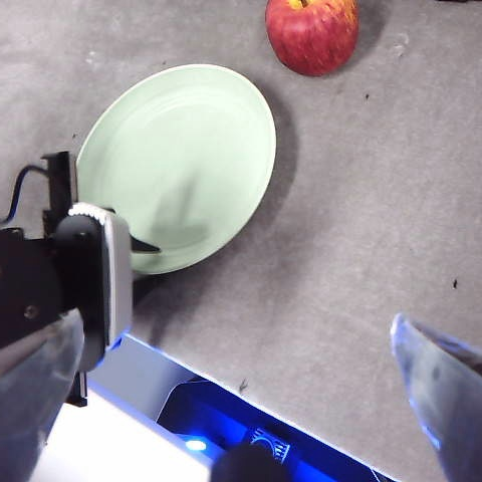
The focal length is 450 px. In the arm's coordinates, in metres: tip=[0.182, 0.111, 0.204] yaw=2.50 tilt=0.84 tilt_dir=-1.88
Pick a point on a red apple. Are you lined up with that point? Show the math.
Red apple: pixel (311, 32)
Where the gripper would land if it went straight down: (336, 390)
Gap right in the image ≈ 0.010 m (as if seen from straight overhead; perspective puts the point's pixel left of the landing spot)
Gap up in the image ≈ 0.249 m
Image right, in the arm's axes = (cos(yaw), sin(yaw)) = (cos(2.50), sin(2.50)) = (-0.801, 0.598)
Image up, in the arm's axes = (-sin(yaw), cos(yaw)) = (-0.598, -0.801)
Move = gap right × image right + gap up × image up = 0.010 × (-0.801, 0.598) + 0.249 × (-0.598, -0.801) = (-0.157, -0.193) m
New position = tip + move = (0.182, 0.111) + (-0.157, -0.193) = (0.025, -0.082) m
Distance to move = √((-0.157)² + (-0.193)²) = 0.249 m
Lined up (within 0.02 m)? 0.249 ≥ 0.02, so no
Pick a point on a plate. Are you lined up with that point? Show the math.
Plate: pixel (183, 151)
Where the gripper would land if it went straight down: (336, 390)
Gap right in the image ≈ -0.125 m
Gap up in the image ≈ 0.215 m
Image right, in the arm's axes = (cos(yaw), sin(yaw)) = (cos(2.50), sin(2.50)) = (-0.801, 0.598)
Image up, in the arm's axes = (-sin(yaw), cos(yaw)) = (-0.598, -0.801)
Move = gap right × image right + gap up × image up = -0.125 × (-0.801, 0.598) + 0.215 × (-0.598, -0.801) = (-0.028, -0.247) m
New position = tip + move = (0.182, 0.111) + (-0.028, -0.247) = (0.154, -0.136) m
Distance to move = √((-0.028)² + (-0.247)²) = 0.249 m
Lined up (within 0.02 m)? 0.249 ≥ 0.02, so no
